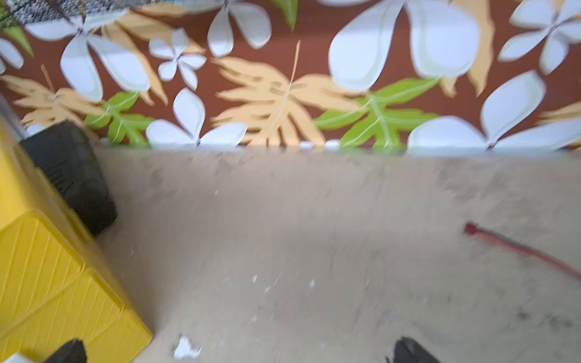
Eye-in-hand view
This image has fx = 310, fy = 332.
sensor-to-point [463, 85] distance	48.6 centimeters.
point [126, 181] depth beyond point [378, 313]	17.4 centimeters.
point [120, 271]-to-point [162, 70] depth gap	10.9 centimeters.
